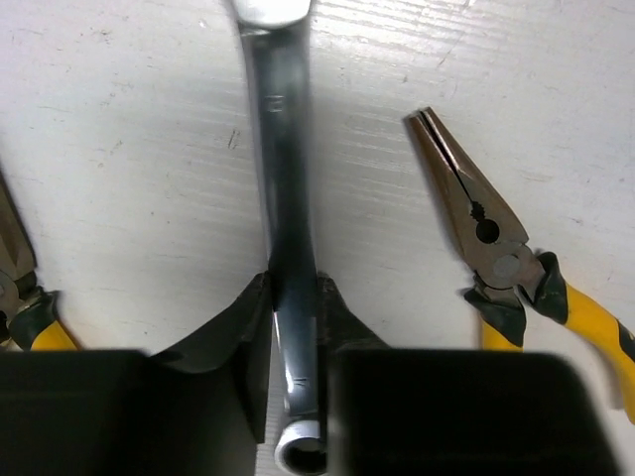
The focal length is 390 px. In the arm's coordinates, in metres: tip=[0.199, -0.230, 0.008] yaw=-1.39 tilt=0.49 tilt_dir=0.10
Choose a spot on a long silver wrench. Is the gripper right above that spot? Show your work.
Long silver wrench: pixel (283, 178)
Spot straight below the gripper: (295, 285)
Offset right in the image: about -0.003 m
Offset up in the image: about 0.042 m
Image right, in the arm's axes = (cos(yaw), sin(yaw)) = (cos(-1.39), sin(-1.39)) = (0.180, -0.984)
Image up, in the arm's axes = (-sin(yaw), cos(yaw)) = (0.984, 0.180)
Move = offset right * image right + offset up * image up = -0.003 * (0.180, -0.984) + 0.042 * (0.984, 0.180) = (0.041, 0.011) m
Target = tip + move = (0.199, -0.230) + (0.041, 0.011) = (0.240, -0.219) m
Distance to move = sqrt(0.041^2 + 0.011^2) = 0.042 m
Lined up (within 0.02 m)? 0.042 >= 0.02, so no
